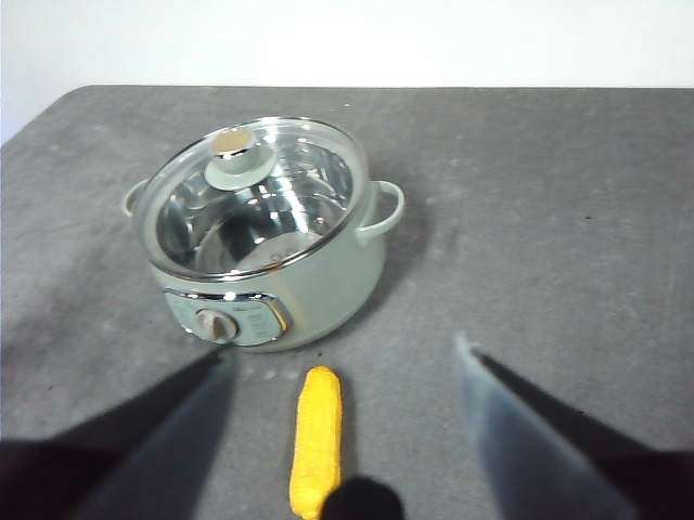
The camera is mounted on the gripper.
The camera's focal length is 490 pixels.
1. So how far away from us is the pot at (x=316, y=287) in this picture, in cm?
Approximately 44.1 cm.
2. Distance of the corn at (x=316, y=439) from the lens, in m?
Approximately 0.409 m.
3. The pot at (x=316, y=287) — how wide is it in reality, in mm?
Approximately 226 mm.
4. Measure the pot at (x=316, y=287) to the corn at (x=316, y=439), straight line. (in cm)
Approximately 12.9 cm.
